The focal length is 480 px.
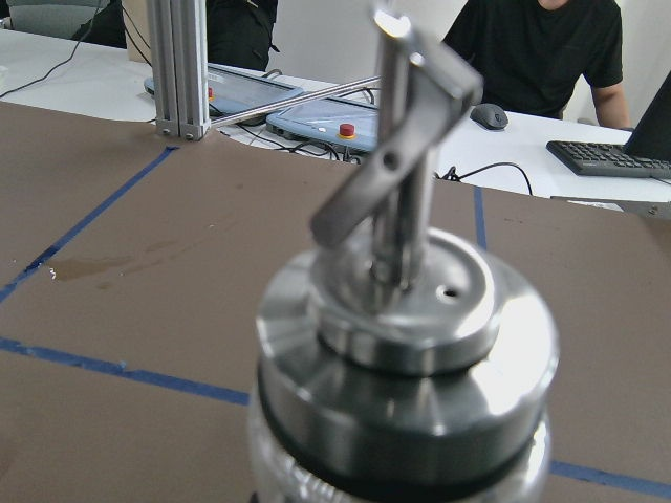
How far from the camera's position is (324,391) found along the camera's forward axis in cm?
12.7

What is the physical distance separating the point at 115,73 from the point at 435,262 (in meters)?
1.223

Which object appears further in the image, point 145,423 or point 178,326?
point 178,326

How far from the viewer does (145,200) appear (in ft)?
1.720

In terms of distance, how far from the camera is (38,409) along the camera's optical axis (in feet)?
1.010

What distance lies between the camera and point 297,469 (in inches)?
5.45

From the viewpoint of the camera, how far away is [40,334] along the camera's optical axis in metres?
0.357

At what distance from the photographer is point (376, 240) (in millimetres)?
133

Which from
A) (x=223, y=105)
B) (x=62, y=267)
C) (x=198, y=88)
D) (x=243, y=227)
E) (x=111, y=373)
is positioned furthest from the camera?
(x=223, y=105)

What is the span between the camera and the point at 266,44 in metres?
1.469

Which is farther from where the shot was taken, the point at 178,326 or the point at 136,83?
the point at 136,83

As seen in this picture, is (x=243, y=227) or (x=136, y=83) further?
(x=136, y=83)

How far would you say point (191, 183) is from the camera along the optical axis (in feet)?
1.853

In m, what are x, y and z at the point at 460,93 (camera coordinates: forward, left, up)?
(0.112, -0.029, 0.036)

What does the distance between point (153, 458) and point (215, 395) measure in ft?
0.183

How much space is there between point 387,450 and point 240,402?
22.6 centimetres

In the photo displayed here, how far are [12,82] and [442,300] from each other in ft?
4.006

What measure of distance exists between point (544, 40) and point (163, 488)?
1.560m

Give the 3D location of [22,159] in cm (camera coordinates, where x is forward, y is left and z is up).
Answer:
(56.8, 36.9, 10.6)

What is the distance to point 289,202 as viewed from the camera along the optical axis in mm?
557

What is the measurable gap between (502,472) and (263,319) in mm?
80

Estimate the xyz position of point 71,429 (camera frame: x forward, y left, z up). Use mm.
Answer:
(299, 164, -111)

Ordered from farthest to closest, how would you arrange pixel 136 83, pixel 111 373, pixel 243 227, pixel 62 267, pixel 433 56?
1. pixel 136 83
2. pixel 243 227
3. pixel 62 267
4. pixel 111 373
5. pixel 433 56
